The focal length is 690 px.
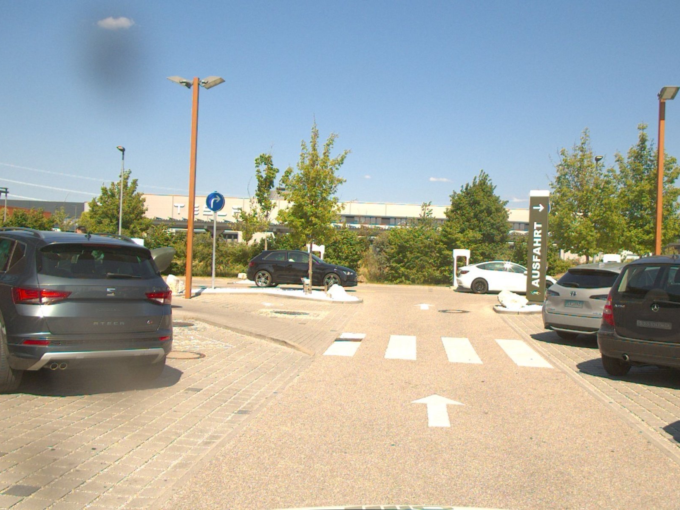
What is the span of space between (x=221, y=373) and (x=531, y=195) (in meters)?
12.4

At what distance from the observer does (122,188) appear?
136 feet

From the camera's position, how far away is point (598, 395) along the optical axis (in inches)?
300

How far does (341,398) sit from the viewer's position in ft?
24.5

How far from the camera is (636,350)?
818 cm

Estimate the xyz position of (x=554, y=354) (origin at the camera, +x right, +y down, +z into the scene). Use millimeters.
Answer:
(3459, 1522, 10946)

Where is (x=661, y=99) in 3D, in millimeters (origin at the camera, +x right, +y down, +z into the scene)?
(9143, -4209, 19180)

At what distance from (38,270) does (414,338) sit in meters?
7.57

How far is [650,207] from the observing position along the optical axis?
65.1 ft

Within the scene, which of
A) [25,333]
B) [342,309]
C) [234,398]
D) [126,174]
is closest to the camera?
[25,333]

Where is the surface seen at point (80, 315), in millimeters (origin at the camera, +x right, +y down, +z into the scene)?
(-2559, 570, 6856)

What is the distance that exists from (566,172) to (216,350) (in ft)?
44.6

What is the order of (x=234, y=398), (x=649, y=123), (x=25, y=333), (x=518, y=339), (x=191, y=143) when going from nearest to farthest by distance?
(x=25, y=333) → (x=234, y=398) → (x=518, y=339) → (x=191, y=143) → (x=649, y=123)

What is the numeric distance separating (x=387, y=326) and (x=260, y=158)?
68.9 feet

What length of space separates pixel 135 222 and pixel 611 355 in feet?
117

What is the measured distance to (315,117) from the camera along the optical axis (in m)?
21.8

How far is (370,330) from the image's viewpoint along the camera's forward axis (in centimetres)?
1392

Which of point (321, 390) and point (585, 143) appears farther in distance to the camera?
point (585, 143)

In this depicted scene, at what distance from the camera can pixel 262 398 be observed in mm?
7594

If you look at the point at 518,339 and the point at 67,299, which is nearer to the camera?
the point at 67,299

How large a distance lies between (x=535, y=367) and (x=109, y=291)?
18.9 ft

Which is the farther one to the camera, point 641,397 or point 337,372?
point 337,372

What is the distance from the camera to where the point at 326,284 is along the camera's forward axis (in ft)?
71.4
